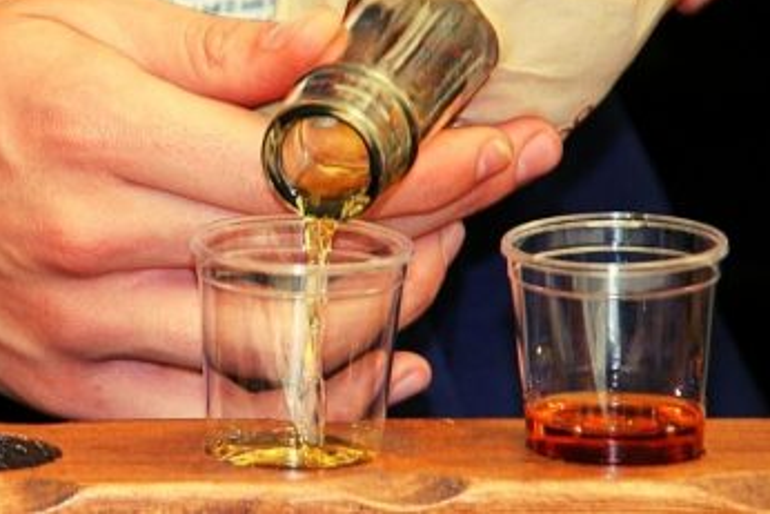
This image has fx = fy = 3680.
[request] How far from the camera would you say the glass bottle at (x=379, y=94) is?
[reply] approx. 71.7 centimeters
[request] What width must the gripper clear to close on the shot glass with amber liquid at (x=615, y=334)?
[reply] approx. 3.9 centimeters
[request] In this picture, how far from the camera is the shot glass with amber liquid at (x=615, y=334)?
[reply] approx. 73.2 centimeters
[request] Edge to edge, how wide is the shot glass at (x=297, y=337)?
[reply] approx. 3.8 centimeters
